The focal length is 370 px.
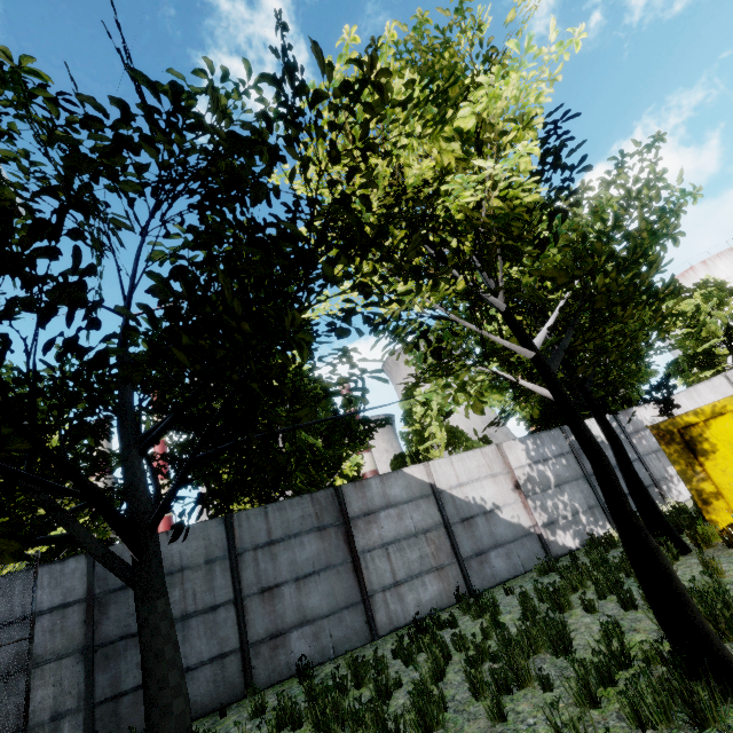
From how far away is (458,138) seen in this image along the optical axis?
4.34m

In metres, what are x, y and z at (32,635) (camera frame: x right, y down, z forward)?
(-6.68, 5.38, 7.34)

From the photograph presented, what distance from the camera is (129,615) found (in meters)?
7.85

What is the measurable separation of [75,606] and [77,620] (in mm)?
274

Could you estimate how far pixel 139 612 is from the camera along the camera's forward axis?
3.08 m

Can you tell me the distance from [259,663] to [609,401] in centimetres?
1474

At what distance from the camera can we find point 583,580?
8172 mm

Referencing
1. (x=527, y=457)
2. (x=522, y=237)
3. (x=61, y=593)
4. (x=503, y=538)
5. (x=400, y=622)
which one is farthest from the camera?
(x=527, y=457)

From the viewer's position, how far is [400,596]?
9.49 m

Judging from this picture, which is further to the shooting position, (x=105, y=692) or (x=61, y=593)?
(x=61, y=593)

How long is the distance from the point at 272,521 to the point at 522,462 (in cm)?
830

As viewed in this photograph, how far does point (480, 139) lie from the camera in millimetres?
4254

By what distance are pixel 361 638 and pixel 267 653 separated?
2.19 metres

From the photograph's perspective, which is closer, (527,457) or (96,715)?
(96,715)

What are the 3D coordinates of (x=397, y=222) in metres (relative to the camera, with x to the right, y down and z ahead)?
(0.36, -1.64, 4.17)

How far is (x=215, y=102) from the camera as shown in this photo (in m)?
3.10

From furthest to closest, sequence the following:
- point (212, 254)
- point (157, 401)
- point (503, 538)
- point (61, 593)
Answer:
point (503, 538)
point (61, 593)
point (157, 401)
point (212, 254)

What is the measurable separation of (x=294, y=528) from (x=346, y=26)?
966 cm

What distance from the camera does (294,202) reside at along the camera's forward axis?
157 inches

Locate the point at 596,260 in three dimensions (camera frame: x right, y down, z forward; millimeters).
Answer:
(3103, -1432, 4953)

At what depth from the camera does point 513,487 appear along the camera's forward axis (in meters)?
11.9

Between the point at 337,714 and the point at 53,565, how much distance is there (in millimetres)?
7044

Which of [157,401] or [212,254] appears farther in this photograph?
[157,401]
